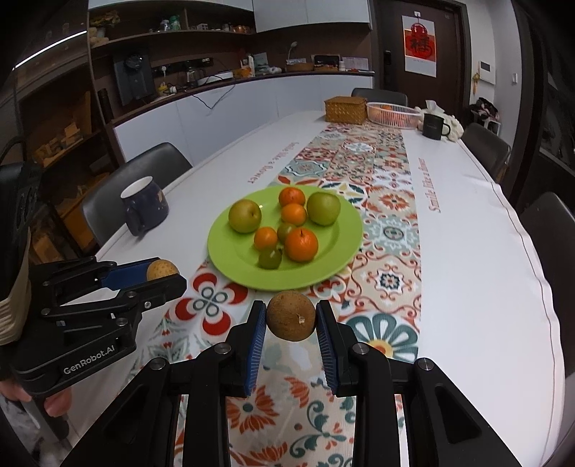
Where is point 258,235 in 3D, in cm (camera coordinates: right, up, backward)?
(-4.1, 1.5, -28.3)

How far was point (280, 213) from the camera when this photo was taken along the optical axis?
320 millimetres

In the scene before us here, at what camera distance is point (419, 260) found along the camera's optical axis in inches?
10.34

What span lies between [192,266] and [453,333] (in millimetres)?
348

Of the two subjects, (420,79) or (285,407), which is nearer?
(285,407)

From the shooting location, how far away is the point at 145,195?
0.337 meters

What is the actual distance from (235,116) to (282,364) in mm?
1571

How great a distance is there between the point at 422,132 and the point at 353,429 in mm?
1004

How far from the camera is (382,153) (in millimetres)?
528

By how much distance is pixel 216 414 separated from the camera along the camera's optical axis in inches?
1.70

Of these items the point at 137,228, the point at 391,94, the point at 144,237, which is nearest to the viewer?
the point at 137,228

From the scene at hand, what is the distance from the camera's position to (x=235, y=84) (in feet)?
3.939

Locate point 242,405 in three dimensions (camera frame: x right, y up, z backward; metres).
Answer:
(-0.044, -0.145, -0.162)

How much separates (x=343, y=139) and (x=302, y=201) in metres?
0.423

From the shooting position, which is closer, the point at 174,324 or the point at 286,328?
the point at 286,328

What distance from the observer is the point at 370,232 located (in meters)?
0.310

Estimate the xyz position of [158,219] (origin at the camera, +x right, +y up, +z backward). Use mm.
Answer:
(-260, 55, -378)

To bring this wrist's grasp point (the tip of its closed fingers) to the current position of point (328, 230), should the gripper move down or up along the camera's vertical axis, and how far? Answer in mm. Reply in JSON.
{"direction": "up", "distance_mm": 61}

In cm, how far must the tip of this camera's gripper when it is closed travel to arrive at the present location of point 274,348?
10.0

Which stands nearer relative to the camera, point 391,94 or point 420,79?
point 391,94

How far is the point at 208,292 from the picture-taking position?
10.29 inches

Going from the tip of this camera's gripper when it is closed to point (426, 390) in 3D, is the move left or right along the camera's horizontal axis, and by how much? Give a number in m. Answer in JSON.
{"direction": "right", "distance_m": 0.040}

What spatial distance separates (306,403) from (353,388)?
13.6 centimetres

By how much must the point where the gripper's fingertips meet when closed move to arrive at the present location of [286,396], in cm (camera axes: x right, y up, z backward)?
(-0.5, -9.8, -3.9)

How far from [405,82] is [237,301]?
2443 mm

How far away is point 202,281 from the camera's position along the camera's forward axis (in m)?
0.275

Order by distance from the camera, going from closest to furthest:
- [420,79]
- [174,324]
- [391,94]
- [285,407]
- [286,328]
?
[286,328] < [285,407] < [174,324] < [391,94] < [420,79]
